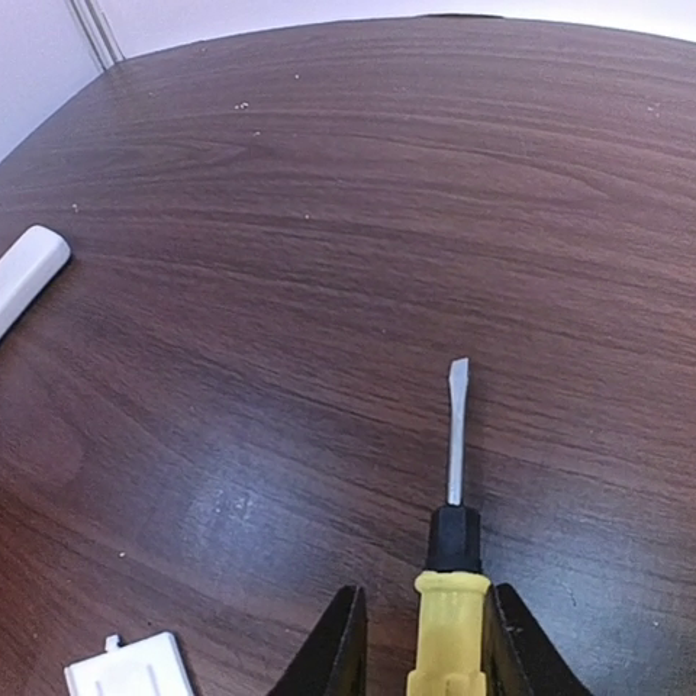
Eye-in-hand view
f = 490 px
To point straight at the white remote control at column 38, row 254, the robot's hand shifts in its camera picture up.
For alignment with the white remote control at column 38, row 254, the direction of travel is left.
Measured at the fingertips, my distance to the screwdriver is 0.5 inches.
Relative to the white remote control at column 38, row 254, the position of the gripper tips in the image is lower.
